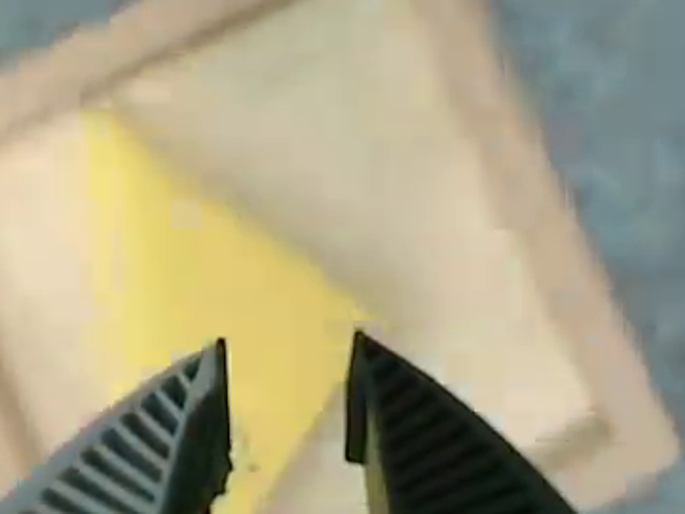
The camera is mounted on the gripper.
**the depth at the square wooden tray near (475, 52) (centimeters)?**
I'd say 16.5 cm.

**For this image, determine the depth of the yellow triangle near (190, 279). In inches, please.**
That's 6.4 in.

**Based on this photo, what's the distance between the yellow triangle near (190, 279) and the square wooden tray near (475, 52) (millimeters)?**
Just about 69 mm.

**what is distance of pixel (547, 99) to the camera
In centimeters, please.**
It's 17.3 cm away.

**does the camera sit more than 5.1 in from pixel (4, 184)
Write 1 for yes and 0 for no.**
1

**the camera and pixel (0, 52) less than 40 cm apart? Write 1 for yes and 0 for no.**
1

